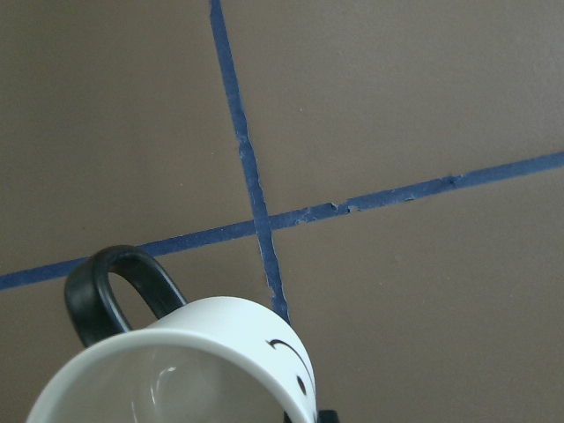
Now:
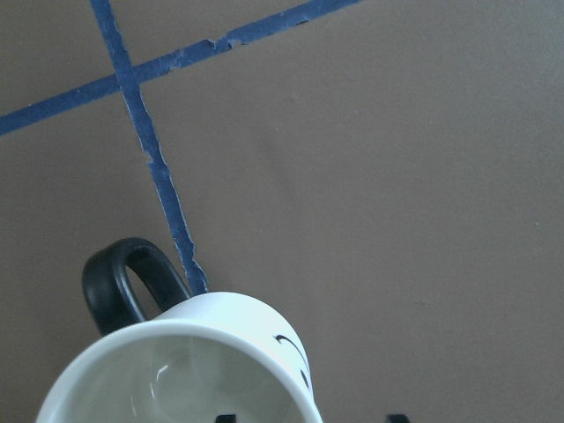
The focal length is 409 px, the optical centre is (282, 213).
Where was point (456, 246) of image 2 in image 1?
[525, 406]
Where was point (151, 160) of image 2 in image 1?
[273, 295]
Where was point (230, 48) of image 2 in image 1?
[348, 212]
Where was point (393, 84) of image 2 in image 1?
[480, 259]
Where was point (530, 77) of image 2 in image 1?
out of view
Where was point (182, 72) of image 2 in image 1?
[308, 226]
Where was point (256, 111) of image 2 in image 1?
[364, 266]
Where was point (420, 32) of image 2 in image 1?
[506, 220]
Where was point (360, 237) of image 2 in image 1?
[443, 386]
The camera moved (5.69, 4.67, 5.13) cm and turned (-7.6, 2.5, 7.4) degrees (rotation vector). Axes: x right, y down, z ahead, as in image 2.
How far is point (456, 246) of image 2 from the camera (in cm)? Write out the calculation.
Match in image 1: (525, 406)
Lens distortion: small
With the camera's turn undone = (525, 406) rotated by (7.6, -2.5, -7.4) degrees = (509, 311)
Parallax in y = 311 - 246 = 65 px
Pixels from centre = 311 - 213 = 98 px
Depth = (focal length * move down - pixels from centre * move ahead) / parallax = (409 * 4.67 - 98 * 5.13) / 65 = (1910.03 - 502.74) / 65 = 1407.29 / 65 = 21.7 cm
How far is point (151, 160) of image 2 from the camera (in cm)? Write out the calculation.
Match in image 1: (273, 295)
Lens distortion: small
With the camera's turn undone = (273, 295) rotated by (7.6, -2.5, -7.4) degrees = (262, 242)
Parallax in x = 262 - 151 = 111 px
Pixels from centre = 262 - 282 = -20 px
Depth = (focal length * move right - pixels from centre * move ahead) / parallax = (409 * 5.69 - (-20) * 5.13) / 111 = (2327.21 - (-102.6)) / 111 = 2429.81 / 111 = 21.9 cm
